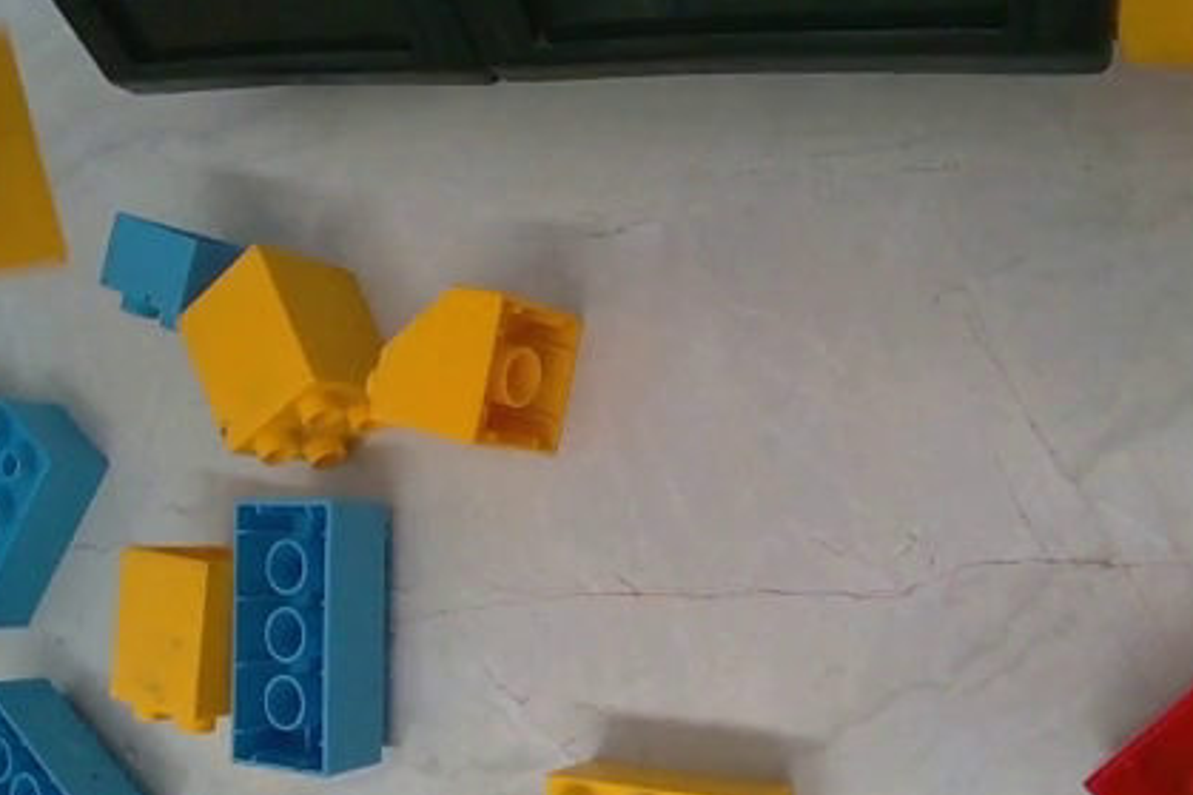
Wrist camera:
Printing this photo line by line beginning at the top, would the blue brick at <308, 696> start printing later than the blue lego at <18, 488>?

yes

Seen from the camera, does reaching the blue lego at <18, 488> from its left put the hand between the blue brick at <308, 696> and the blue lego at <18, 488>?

no

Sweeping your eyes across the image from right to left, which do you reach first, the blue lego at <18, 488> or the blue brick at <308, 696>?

the blue brick

